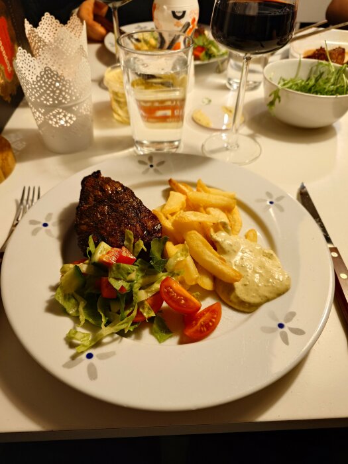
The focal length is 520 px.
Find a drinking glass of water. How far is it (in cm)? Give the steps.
Location: (156, 87)
Edges: (156, 30), (157, 150)
Size in the image = sqrt((157 - 156)**2 + (150 - 30)**2) = 120 px
Actual size ~ 13.2 cm
Depth = focal length * actual size / size in the image = 520 * 13.2 / 120 = 57.2 cm
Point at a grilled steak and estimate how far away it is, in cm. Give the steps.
Location: (112, 213)
Edges: (79, 199), (161, 234)
Size in the image = sqrt((161 - 79)**2 + (234 - 199)**2) = 89 px
Actual size ~ 7.9 cm
Depth = focal length * actual size / size in the image = 520 * 7.9 / 89 = 46.2 cm
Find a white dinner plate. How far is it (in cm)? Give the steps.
Location: (144, 28)
Edges: (108, 33), (226, 57)
Size in the image = sqrt((226 - 108)**2 + (57 - 33)**2) = 120 px
Actual size ~ 18.3 cm
Depth = focal length * actual size / size in the image = 520 * 18.3 / 120 = 79.3 cm
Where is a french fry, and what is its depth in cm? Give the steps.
Location: (210, 258)
Edges: (185, 234), (235, 282)
Size in the image = sqrt((235 - 185)**2 + (282 - 234)**2) = 69 px
Actual size ~ 5.8 cm
Depth = focal length * actual size / size in the image = 520 * 5.8 / 69 = 43.7 cm
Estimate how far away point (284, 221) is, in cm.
47.7
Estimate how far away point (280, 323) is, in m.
0.406
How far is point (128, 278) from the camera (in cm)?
41.0
